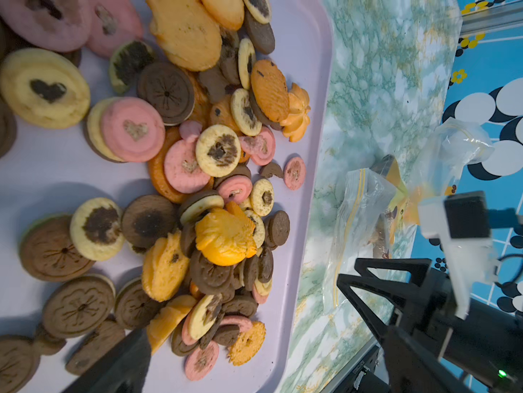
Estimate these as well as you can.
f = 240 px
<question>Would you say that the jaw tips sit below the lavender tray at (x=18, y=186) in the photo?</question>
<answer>Yes</answer>
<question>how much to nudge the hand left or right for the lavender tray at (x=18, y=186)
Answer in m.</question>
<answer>Left 0.114 m</answer>
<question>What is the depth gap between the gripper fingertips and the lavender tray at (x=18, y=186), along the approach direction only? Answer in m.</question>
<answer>0.041 m</answer>
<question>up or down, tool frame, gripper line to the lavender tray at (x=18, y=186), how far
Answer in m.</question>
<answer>Up 0.044 m</answer>
